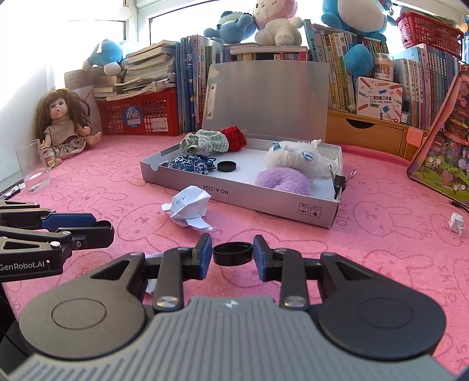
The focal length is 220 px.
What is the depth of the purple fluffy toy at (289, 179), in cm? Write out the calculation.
Actual size: about 6.9 cm
Opposite edges: (259, 173), (310, 184)
Apparent size = sqrt((310 - 259)^2 + (184 - 173)^2) = 52 px
Depth = focal length * actual size / apparent size = 220 * 6.9 / 52 = 29.2 cm
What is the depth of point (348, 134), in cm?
45.6
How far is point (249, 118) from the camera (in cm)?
51.5
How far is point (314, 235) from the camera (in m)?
0.221
